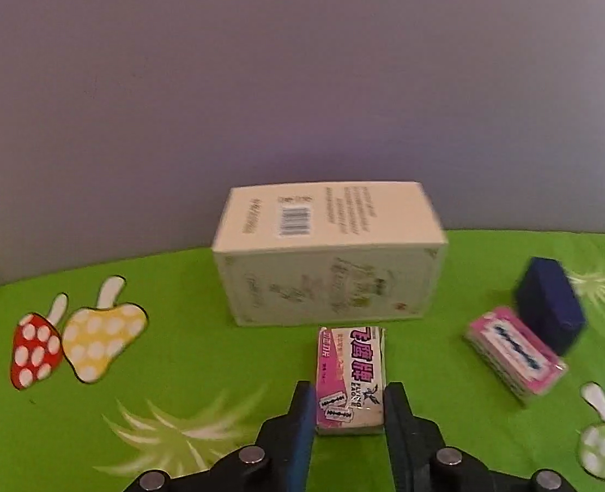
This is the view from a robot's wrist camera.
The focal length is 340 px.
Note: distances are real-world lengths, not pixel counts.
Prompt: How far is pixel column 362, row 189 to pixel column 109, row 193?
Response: 151 mm.

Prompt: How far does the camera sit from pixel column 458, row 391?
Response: 124 mm.

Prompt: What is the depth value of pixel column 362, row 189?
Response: 162 mm.

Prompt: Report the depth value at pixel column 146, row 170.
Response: 180 mm.

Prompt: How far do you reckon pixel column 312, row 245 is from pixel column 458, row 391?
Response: 89 mm.

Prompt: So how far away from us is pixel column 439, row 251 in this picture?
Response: 131 mm.

